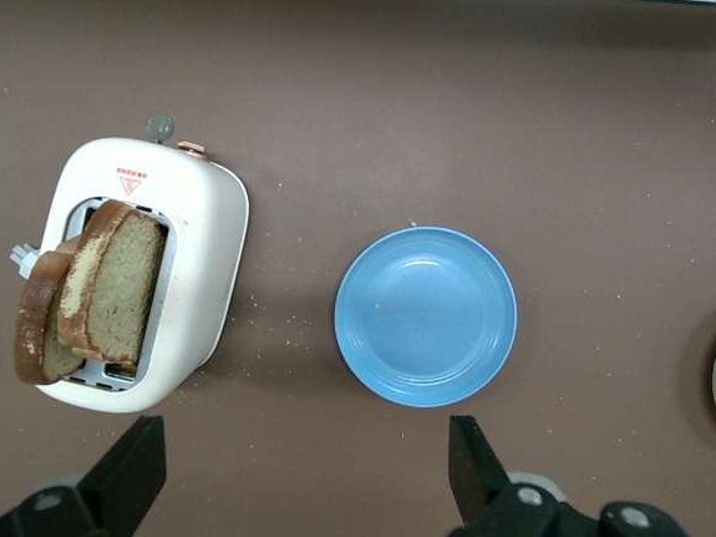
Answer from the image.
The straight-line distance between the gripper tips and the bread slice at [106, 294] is 21.1 cm.
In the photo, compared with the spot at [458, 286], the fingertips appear lower.
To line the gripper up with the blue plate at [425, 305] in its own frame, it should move 10.6 cm to the right and 4.1 cm down.
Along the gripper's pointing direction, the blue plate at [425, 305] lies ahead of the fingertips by 37.5 cm.
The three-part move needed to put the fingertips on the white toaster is 10.8 cm to the left, 8.2 cm up and 22.3 cm forward.
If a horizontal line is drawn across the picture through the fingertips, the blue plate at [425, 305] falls above it.
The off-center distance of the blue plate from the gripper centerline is 10.6 cm to the right.
